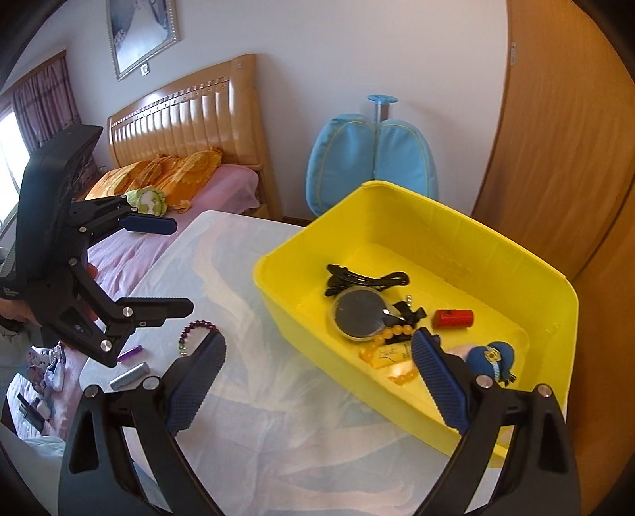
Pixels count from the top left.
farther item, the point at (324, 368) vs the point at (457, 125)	the point at (457, 125)
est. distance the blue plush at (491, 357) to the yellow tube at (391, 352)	12.1 centimetres
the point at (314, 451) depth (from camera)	20.9 centimetres
